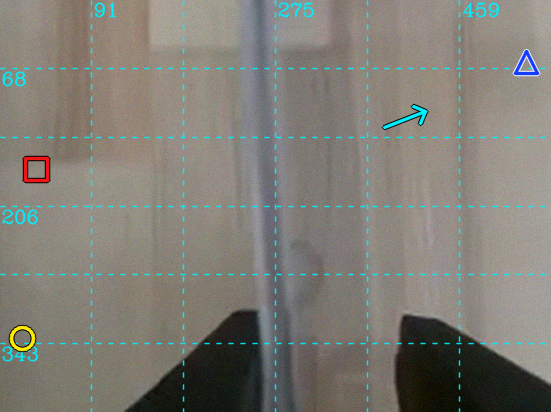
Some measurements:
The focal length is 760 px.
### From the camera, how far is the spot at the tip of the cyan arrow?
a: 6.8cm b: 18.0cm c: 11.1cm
b

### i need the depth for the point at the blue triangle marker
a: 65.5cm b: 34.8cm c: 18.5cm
c

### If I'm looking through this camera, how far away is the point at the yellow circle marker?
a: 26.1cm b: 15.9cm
b

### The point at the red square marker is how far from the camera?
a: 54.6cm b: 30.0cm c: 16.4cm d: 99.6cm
c

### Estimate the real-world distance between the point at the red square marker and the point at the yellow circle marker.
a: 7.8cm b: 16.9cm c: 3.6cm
c

